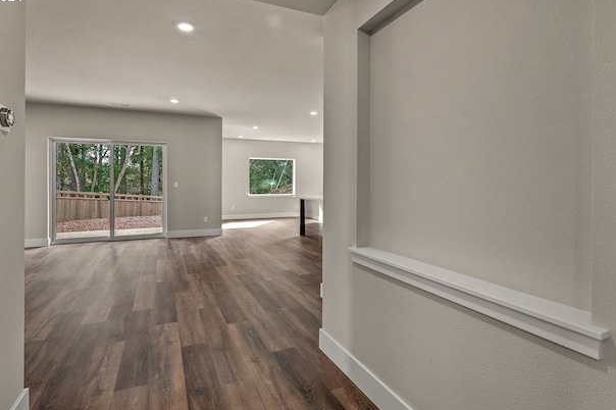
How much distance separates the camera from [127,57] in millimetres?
3468

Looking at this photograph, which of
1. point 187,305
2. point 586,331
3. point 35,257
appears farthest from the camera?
point 35,257

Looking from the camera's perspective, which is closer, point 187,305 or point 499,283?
point 499,283

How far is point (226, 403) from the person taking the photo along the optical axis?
1.63 m

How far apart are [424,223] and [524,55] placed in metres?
0.72

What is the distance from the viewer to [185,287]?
3.46 metres

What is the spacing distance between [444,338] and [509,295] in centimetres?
35

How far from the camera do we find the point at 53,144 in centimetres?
571

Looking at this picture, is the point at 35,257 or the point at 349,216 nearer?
the point at 349,216

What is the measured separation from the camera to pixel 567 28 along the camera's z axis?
0.94 meters

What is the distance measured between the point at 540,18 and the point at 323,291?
174 centimetres

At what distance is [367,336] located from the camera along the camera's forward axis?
1.73m

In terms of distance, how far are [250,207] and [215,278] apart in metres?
6.60

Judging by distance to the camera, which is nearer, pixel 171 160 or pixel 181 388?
pixel 181 388

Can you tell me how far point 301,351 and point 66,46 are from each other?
3.65 metres

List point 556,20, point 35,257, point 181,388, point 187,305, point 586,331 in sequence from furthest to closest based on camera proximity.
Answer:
point 35,257
point 187,305
point 181,388
point 556,20
point 586,331

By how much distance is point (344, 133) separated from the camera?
191 cm

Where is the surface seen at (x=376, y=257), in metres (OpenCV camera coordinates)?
(0.34, 0.26, 1.60)

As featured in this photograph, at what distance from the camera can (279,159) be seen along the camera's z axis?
10.6 m

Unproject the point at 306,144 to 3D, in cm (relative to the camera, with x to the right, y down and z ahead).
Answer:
(-6, -204, 1082)

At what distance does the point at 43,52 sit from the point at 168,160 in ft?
10.5

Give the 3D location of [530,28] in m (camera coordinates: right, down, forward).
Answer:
(0.70, -0.56, 1.03)

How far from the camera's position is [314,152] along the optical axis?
35.8 ft
